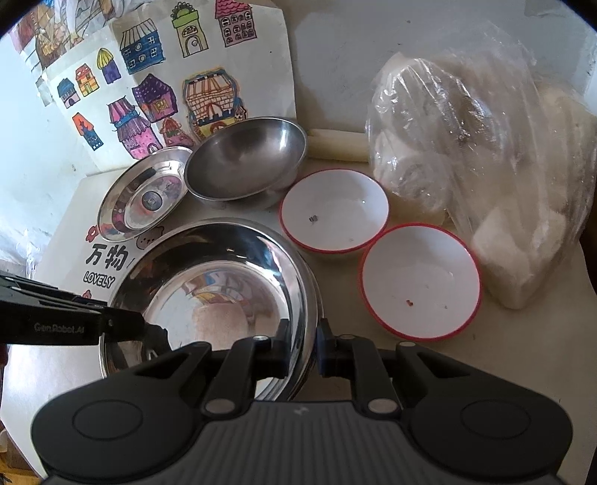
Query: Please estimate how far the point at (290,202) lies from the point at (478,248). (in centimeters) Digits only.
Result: 15.6
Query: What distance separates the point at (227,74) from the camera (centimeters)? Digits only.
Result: 23.8
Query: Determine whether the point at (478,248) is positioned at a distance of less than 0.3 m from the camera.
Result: yep
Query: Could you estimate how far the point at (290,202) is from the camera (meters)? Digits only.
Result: 0.234
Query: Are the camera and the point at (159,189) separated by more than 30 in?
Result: nope
